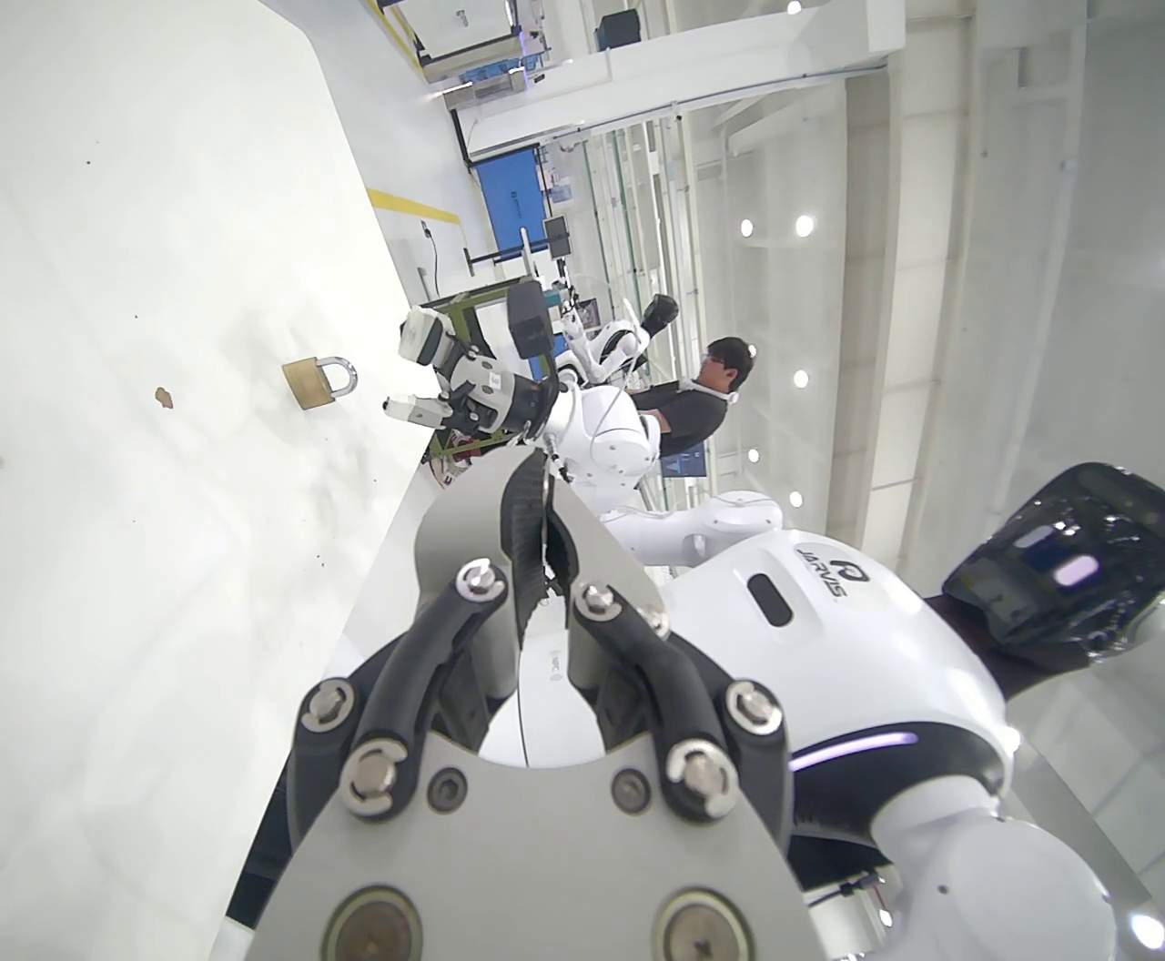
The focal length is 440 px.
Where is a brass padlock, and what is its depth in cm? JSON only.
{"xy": [305, 375], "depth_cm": 40.0}
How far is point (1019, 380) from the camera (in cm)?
255.3
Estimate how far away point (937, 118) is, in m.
2.44
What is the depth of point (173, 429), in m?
0.27
